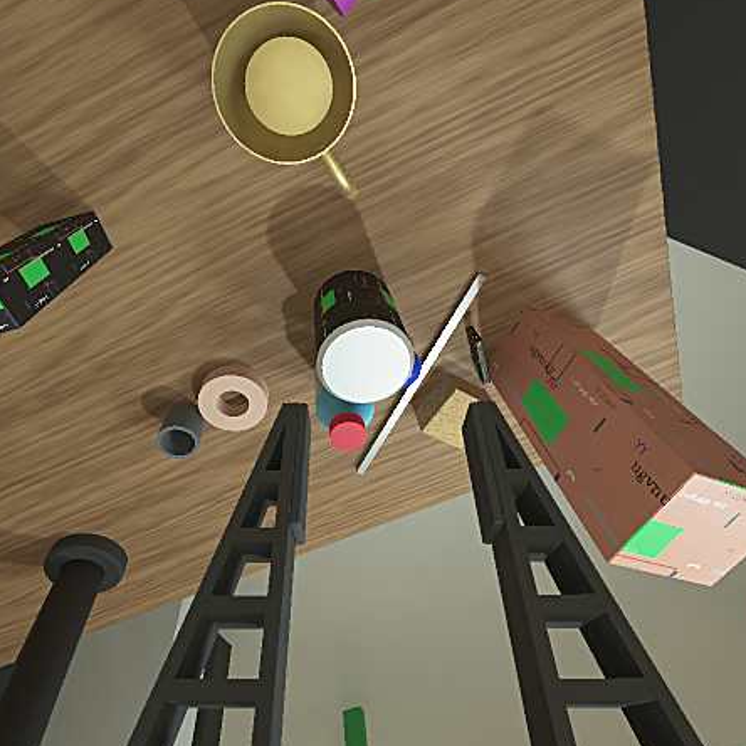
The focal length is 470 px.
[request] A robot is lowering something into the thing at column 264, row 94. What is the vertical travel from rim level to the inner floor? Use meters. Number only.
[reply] 0.096
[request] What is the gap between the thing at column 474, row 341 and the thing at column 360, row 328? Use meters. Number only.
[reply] 0.080
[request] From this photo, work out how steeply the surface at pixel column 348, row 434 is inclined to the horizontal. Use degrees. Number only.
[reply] 0
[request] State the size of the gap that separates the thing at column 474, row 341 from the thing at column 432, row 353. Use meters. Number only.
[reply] 0.014
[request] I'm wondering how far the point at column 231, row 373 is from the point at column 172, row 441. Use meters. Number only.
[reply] 0.098
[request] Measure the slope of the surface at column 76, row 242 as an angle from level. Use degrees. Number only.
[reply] 90
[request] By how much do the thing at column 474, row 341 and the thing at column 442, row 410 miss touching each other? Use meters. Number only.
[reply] 0.016
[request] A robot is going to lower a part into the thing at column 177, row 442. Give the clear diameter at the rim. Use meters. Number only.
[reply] 0.033
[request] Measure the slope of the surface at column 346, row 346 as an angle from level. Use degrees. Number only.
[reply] 0
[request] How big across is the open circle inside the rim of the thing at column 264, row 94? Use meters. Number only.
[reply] 0.079
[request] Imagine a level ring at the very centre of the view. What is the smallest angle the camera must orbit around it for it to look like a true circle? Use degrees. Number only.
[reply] 34
